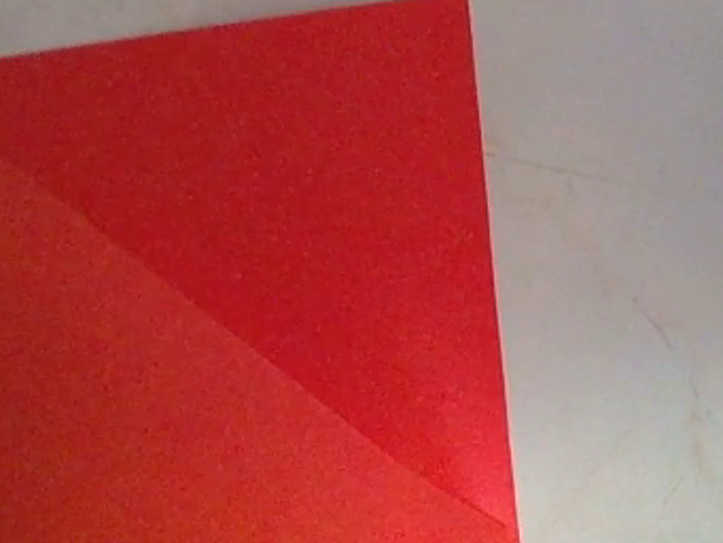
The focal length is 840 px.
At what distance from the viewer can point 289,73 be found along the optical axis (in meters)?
0.074

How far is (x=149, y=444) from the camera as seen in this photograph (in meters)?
0.067

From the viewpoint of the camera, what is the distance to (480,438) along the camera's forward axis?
0.094m

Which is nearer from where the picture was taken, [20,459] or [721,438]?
[20,459]

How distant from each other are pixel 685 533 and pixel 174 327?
101 mm

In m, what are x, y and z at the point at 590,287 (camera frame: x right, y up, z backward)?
(0.030, -0.002, -0.107)

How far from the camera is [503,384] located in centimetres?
9.6

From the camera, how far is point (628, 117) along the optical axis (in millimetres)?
108

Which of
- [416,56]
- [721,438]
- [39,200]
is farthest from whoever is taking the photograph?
[721,438]

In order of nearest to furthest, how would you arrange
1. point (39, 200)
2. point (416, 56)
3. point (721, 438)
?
point (39, 200) → point (416, 56) → point (721, 438)

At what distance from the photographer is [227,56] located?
0.230ft

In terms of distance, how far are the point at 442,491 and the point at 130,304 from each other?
4.3 cm

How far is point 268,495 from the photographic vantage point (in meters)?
0.075

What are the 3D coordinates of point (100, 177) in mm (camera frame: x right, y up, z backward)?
(-19, 7, -64)

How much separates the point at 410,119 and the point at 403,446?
3.3 centimetres

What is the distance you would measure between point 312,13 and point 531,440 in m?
0.058

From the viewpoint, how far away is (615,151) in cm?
10.7

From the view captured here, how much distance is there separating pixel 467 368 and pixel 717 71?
6.2 cm

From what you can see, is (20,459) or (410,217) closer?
(20,459)

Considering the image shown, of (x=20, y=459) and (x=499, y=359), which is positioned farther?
(x=499, y=359)

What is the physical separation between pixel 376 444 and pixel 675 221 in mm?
60

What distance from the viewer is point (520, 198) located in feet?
0.317

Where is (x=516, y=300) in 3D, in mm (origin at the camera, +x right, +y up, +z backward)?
(18, -3, -99)
